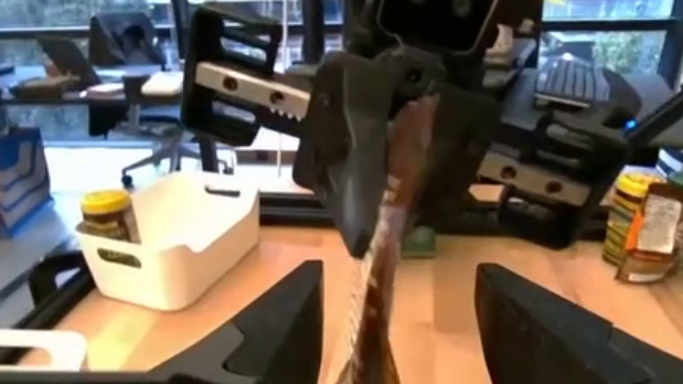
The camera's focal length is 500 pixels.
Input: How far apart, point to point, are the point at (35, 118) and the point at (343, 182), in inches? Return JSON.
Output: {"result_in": 136.2}
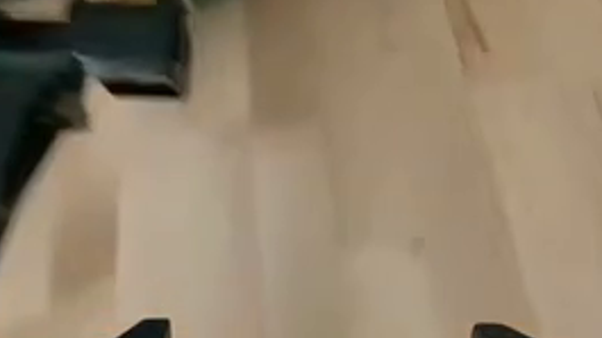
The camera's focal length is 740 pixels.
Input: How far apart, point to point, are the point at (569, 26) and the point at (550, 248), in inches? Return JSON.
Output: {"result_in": 6.2}
